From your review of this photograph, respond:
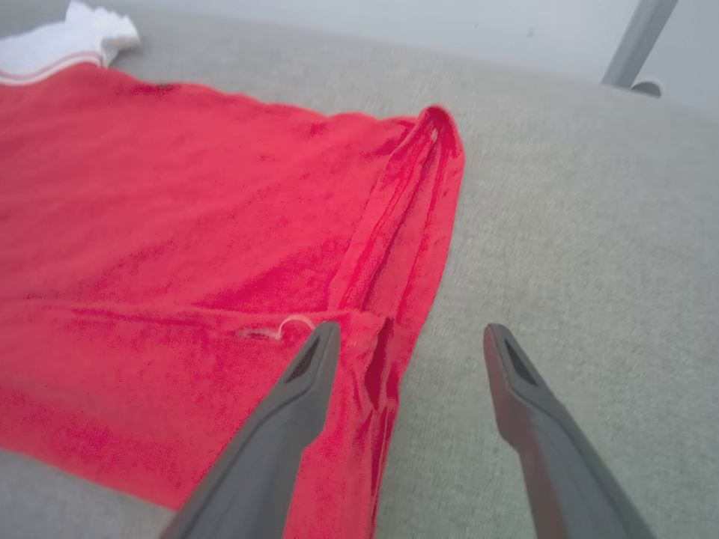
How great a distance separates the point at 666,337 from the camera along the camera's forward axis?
17.5 centimetres

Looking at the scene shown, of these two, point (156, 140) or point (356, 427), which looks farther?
point (156, 140)

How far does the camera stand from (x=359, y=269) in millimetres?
195

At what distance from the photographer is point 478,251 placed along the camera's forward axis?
0.20 m

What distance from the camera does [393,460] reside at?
0.524 feet

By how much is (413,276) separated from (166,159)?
176 mm

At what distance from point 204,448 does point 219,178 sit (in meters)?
0.15

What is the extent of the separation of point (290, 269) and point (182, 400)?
0.08m

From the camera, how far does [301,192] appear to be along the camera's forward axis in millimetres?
228

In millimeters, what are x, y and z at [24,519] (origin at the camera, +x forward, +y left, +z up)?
(168, 144, -108)

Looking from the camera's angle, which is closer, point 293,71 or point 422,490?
point 422,490

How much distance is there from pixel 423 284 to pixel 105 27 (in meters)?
0.34

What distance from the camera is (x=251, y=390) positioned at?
164mm

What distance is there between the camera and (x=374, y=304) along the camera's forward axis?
0.622ft

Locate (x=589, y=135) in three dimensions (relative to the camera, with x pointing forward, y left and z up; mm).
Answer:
(254, -170, 99)

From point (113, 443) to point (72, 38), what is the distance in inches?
13.07

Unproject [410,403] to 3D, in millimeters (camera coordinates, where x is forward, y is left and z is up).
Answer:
(169, -24, -62)

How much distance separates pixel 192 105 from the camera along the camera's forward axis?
0.898 ft

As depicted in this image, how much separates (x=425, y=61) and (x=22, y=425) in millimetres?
348

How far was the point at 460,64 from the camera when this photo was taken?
30.5cm

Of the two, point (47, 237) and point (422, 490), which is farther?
point (47, 237)
